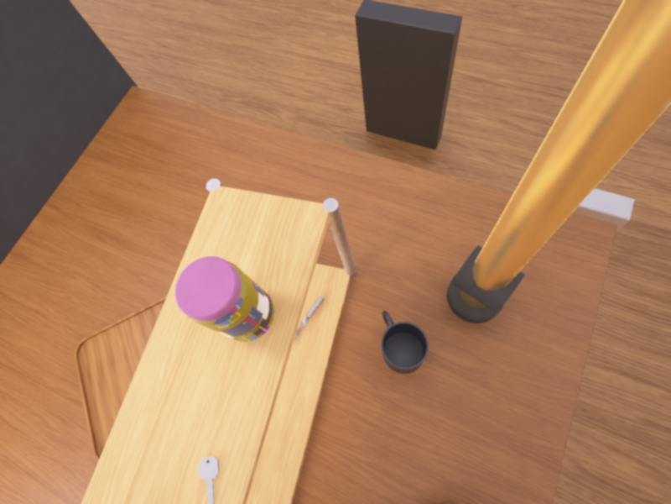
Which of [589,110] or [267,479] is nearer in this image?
[589,110]

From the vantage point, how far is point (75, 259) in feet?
3.10

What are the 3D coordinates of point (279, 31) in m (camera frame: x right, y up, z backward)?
(-0.347, 1.371, -2.441)

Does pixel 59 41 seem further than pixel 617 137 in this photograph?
Yes

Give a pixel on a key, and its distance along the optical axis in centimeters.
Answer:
(209, 474), 44.6 centimeters

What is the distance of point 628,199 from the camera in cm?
149.9

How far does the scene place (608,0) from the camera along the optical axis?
7.128ft

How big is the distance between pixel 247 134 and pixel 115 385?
0.65m

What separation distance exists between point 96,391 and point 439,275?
2.469 ft

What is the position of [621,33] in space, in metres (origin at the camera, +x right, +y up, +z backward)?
(0.176, 0.134, -0.241)

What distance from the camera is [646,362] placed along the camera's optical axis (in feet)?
4.92

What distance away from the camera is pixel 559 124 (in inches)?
12.79

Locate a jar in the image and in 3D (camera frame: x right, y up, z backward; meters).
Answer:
(224,299), at (-0.109, -0.046, -0.384)

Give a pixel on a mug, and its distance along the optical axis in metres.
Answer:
[403, 345], 0.762 metres

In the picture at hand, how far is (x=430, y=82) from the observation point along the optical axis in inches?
62.75

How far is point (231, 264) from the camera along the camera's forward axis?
41.8cm

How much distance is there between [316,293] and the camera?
0.81 meters

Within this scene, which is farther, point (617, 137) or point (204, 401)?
point (204, 401)

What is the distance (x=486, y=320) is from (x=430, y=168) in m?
1.33

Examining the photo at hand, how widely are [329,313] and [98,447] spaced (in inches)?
20.60
